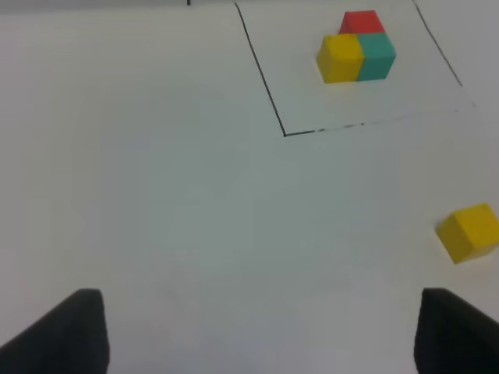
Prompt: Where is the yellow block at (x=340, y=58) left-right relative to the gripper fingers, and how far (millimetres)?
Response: 93 millimeters right.

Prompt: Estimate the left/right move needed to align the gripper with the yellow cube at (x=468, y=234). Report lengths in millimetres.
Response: 188 millimeters right.

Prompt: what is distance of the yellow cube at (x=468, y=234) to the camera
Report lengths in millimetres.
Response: 421 millimeters.

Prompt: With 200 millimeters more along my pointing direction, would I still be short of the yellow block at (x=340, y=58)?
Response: Yep.

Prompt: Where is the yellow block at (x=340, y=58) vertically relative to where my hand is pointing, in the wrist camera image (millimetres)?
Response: 5 millimeters up.

